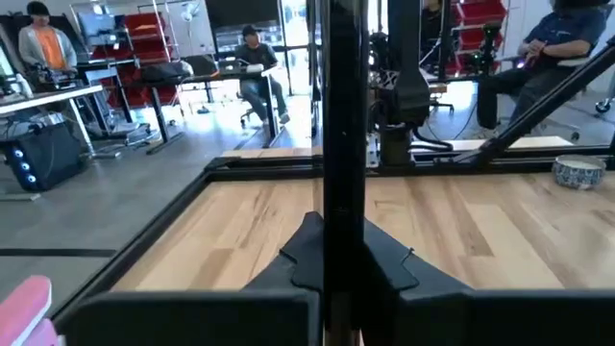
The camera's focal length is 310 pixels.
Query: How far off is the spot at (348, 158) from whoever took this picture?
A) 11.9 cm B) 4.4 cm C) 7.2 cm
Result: C
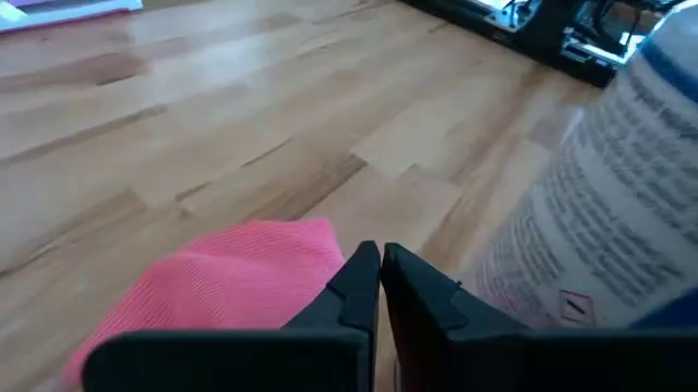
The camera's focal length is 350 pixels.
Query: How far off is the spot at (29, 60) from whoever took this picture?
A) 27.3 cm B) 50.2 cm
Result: A
